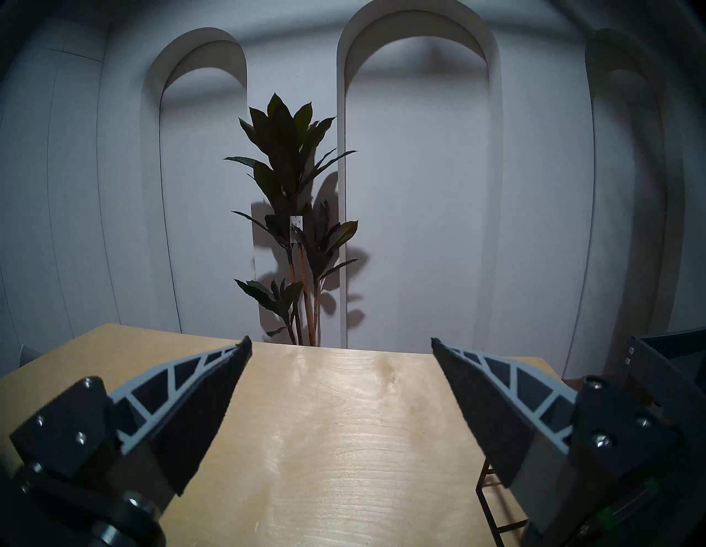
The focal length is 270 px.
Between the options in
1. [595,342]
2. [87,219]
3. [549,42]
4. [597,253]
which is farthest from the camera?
[87,219]

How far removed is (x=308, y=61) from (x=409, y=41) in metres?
0.57

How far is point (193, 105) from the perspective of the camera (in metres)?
1.56

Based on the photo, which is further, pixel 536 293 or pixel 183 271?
pixel 183 271

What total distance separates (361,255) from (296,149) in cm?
72.7

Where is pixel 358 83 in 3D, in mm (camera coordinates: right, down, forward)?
(62, -1046, 1393)

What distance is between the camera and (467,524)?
23.1 centimetres

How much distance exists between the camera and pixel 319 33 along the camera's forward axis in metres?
1.18

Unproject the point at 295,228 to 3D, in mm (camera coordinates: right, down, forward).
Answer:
(-241, -205, 1243)

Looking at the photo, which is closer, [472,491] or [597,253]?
[472,491]

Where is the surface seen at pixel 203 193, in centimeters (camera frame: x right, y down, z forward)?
(-93.8, -51.5, 167.8)

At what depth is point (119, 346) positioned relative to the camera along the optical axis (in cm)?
59.6

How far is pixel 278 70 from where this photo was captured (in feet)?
4.14

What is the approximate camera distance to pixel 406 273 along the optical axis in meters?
1.59

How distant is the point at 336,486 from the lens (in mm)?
291

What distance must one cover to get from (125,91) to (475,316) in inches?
105.07

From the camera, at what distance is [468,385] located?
0.09 m

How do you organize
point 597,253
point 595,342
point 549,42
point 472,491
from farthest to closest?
point 595,342, point 597,253, point 549,42, point 472,491

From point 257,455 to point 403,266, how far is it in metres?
1.36

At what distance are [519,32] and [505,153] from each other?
2.132 feet

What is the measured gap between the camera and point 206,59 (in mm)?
1479

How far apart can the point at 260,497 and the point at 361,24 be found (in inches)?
74.10
